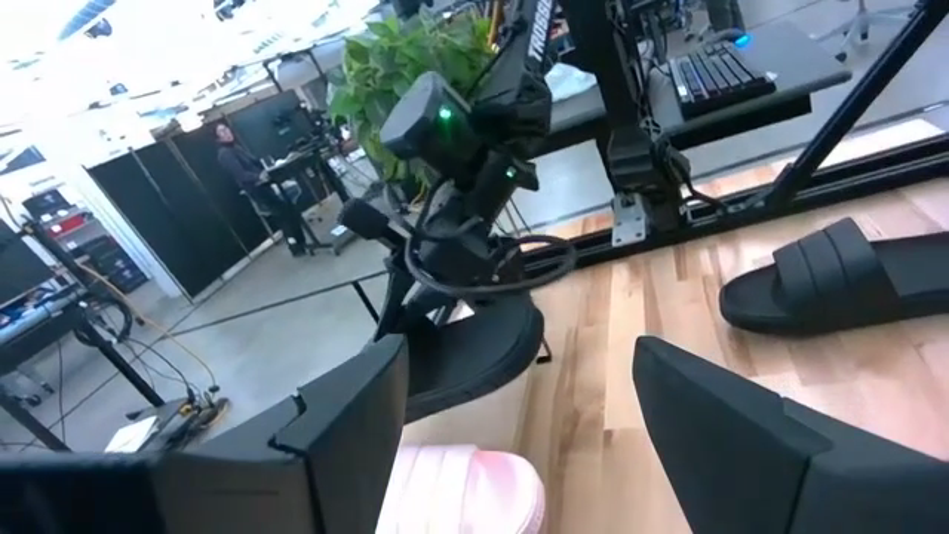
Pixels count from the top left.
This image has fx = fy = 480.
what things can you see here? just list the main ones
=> slides, robot arm, gripper fingers, plant, keyboard, desks, a person
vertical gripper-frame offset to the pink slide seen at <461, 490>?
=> 23.1 cm down.
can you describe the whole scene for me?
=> it's a tilted view of a bright, open workspace, looking past a gripper's two fingers over a wooden surface with footwear on it. another robot arm is reaching in near the middle. behind it there are desks, cables and someone standing in the background.
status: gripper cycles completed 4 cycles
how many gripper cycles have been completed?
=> the gripper has completed 4 cycles.
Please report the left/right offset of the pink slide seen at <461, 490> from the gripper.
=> 2.4 cm left.
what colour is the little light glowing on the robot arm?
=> green
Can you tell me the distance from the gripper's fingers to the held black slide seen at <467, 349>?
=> Approximately 29.8 cm.
